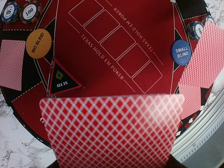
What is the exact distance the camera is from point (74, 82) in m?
0.174

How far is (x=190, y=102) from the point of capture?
0.716 ft

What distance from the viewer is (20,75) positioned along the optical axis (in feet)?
0.529

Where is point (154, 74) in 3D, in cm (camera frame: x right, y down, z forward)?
(6.9, -2.0, 19.3)

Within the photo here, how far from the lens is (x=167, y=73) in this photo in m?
0.196

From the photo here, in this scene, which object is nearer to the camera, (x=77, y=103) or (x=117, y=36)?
(x=77, y=103)

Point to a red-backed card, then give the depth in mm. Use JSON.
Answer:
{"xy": [112, 129], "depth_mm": 46}

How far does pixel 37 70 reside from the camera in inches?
6.50

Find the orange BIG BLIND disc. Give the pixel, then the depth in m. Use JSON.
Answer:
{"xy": [38, 43], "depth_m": 0.153}

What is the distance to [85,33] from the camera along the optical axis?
16.4 centimetres

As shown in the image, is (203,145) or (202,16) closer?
(202,16)

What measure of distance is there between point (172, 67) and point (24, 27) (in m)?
0.272

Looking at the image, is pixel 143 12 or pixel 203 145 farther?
pixel 203 145

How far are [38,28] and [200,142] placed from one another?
485 millimetres

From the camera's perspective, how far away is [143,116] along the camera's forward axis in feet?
0.152

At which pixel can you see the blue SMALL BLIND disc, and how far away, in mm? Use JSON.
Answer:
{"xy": [182, 52], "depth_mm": 187}

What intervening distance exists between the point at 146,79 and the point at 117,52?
0.066m

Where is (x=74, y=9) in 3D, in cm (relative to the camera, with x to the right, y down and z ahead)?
(-6.3, -12.1, 15.2)

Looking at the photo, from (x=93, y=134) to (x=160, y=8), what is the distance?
0.219 m

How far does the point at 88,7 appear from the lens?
0.155m
